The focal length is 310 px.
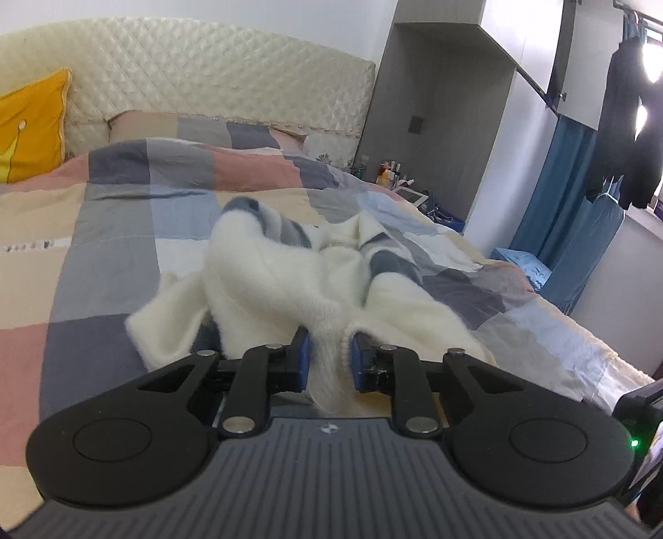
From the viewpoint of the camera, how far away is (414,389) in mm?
76

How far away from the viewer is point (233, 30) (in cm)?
78.8

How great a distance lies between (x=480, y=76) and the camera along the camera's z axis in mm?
1110

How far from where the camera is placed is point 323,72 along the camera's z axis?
1013 mm

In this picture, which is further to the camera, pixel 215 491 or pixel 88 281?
pixel 88 281

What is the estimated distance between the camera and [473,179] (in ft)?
4.119

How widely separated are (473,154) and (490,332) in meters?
1.079

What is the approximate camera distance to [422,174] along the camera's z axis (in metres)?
1.482

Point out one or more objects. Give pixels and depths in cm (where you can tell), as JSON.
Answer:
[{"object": "padded cream headboard", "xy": [207, 71], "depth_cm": 81.7}, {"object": "fluffy cream sweater", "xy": [286, 286]}, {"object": "yellow pillow", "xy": [33, 125]}, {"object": "patchwork bedspread", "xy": [104, 232], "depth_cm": 42.2}]

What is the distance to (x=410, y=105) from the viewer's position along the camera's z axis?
1.295 meters

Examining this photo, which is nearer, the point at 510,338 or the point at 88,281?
the point at 88,281

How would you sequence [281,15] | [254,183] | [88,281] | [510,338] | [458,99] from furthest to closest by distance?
[458,99]
[281,15]
[254,183]
[510,338]
[88,281]

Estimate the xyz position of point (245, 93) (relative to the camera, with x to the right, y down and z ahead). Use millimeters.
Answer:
(-290, -569, 916)

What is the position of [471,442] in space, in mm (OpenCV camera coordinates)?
(29, 37, 51)

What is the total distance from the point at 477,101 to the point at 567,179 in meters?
0.928

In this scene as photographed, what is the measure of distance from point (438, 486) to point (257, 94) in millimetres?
1119

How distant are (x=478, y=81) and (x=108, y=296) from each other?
59.65 inches

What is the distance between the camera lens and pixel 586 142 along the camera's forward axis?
1.436 meters
